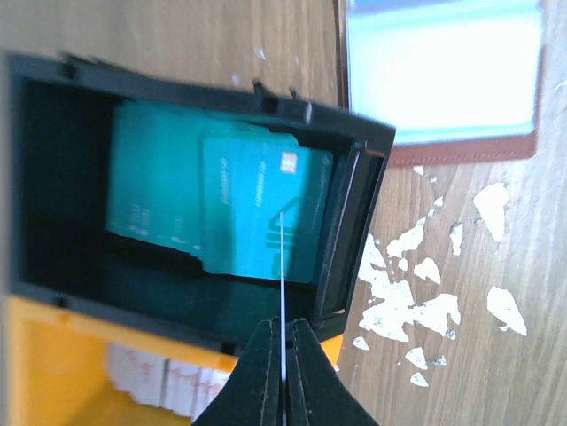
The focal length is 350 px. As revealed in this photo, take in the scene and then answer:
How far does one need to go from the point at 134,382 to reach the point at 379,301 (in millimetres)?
189

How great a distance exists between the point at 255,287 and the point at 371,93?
0.134 meters

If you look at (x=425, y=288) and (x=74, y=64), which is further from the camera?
(x=425, y=288)

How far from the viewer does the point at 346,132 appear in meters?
0.152

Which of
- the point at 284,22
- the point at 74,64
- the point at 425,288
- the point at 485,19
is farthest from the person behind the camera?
the point at 425,288

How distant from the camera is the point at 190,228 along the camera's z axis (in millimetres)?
222

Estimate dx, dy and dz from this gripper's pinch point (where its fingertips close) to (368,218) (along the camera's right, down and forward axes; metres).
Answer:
(0.045, -0.033, 0.089)

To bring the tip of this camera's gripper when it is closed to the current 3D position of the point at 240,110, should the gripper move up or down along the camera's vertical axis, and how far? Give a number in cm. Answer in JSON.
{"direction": "up", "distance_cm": 7.7}

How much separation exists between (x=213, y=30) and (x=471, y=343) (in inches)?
10.05

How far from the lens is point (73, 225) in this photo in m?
0.207

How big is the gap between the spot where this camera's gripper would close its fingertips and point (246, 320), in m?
0.091

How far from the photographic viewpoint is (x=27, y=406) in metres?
0.202

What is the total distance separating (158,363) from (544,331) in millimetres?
258

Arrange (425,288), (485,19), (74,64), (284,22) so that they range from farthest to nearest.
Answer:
(425,288), (284,22), (485,19), (74,64)

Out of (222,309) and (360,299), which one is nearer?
(222,309)

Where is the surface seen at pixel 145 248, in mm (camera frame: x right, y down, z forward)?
(-91, 21, 232)

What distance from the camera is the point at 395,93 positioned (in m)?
0.191

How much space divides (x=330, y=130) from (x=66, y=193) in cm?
15.3

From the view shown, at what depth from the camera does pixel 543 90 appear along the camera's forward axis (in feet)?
0.610

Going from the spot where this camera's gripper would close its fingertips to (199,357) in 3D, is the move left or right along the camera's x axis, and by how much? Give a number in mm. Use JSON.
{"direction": "left", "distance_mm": 41}

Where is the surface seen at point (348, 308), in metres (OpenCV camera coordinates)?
(0.038, 0.052, 0.197)

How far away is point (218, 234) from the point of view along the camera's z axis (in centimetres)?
21.9

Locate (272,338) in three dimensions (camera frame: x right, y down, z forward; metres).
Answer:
(-0.002, 0.028, 0.080)

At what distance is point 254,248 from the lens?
220 millimetres

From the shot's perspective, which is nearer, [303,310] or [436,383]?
[303,310]

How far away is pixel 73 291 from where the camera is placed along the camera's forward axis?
178 mm
